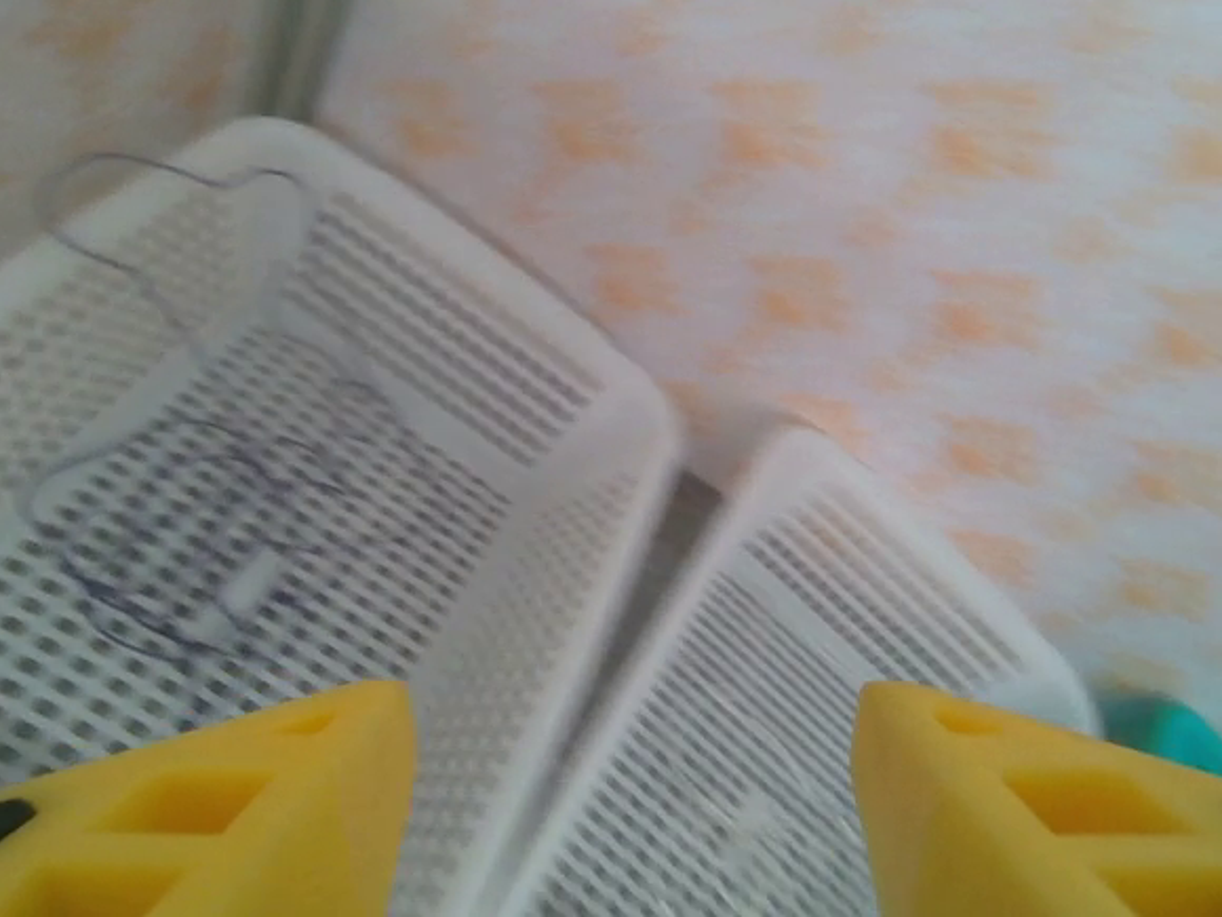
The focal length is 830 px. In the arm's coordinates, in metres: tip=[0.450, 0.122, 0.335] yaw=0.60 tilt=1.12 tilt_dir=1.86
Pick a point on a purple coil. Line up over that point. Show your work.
Purple coil: at (190, 536)
Where the gripper would land: (206, 883)
Offset right in the picture ~ -0.042 m
Offset up in the picture ~ 0.138 m
Picture right, in the arm's axes = (cos(yaw), sin(yaw)) = (cos(0.60), sin(0.60)) = (0.825, 0.565)
Picture up, in the arm's axes = (-sin(yaw), cos(yaw)) = (-0.565, 0.825)
Move = offset right * picture right + offset up * picture up = -0.042 * (0.825, 0.565) + 0.138 * (-0.565, 0.825) = (-0.113, 0.090) m
Goal = tip + move = (0.450, 0.122) + (-0.113, 0.090) = (0.337, 0.212) m
Distance to move = sqrt((-0.113)**2 + 0.090**2) = 0.144 m
Lined up to begin with (within 0.02 m)? 0.144 >= 0.02, so no
